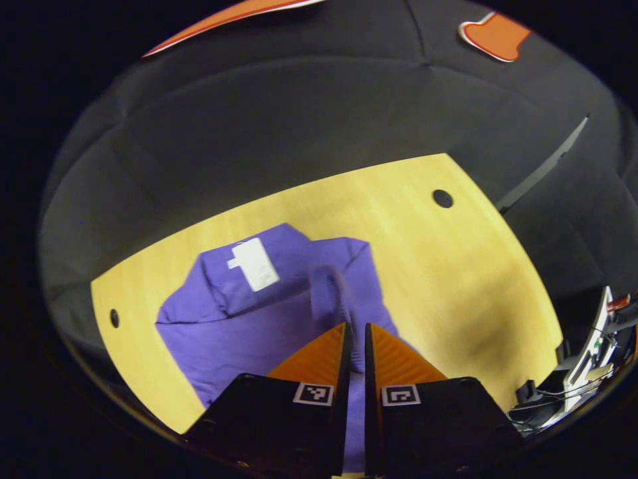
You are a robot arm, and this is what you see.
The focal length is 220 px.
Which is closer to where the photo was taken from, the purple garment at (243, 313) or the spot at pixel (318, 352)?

the spot at pixel (318, 352)

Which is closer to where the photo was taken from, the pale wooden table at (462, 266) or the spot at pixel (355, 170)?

the pale wooden table at (462, 266)

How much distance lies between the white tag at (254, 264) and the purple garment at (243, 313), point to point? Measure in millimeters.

roughly 98 mm

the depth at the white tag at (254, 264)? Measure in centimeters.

roughly 36.3 cm

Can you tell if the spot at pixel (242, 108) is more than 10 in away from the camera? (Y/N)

N

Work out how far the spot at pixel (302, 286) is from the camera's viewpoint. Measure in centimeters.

roughly 33.9 cm

